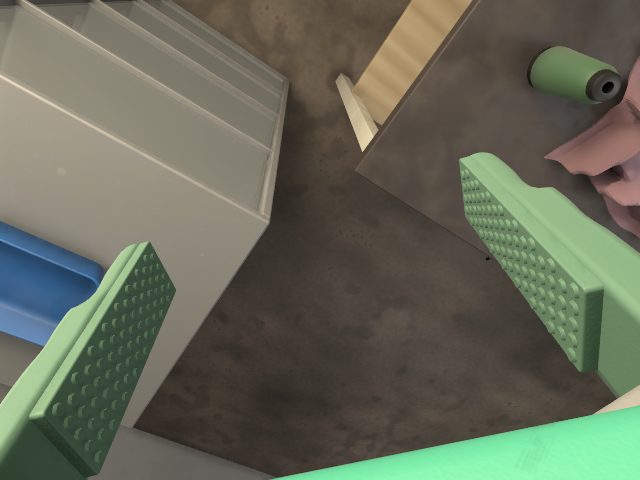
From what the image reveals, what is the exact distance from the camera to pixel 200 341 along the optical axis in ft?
5.544

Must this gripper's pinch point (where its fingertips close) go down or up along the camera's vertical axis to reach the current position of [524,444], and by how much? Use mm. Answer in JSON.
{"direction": "down", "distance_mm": 24}

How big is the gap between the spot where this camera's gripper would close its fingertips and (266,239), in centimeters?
133.9

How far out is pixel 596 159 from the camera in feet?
1.929

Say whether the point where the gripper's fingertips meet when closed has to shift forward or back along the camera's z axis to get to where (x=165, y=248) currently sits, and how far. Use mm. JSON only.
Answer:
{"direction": "forward", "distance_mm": 320}

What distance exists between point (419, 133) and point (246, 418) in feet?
5.573

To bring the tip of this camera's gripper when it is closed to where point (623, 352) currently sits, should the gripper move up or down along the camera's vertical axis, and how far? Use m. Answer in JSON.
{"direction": "down", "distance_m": 0.023}

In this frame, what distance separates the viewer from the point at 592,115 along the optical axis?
1.929ft

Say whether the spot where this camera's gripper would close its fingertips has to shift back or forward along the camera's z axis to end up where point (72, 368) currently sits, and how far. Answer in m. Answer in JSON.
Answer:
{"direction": "back", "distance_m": 0.049}

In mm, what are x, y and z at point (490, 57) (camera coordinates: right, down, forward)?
(216, -232, 546)

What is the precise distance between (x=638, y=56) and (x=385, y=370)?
1.485 metres

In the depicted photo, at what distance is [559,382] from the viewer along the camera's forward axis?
1883 mm

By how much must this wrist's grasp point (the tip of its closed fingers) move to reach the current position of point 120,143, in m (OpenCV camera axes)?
(-0.185, -0.088, 0.262)

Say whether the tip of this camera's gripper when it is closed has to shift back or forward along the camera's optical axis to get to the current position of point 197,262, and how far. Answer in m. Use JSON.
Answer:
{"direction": "forward", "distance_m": 0.330}

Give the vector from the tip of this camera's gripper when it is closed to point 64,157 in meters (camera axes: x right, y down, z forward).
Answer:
(-0.241, -0.075, 0.266)

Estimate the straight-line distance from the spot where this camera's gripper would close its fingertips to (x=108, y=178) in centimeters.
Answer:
35.0

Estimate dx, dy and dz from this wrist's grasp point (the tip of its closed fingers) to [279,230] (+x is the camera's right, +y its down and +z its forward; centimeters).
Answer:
(-13.3, -2.9, 131.1)

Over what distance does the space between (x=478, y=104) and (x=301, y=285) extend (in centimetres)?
109.4

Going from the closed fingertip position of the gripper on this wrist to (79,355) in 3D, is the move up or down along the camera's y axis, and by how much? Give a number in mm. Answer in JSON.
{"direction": "down", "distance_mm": 30}

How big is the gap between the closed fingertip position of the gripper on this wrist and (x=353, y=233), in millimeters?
1333
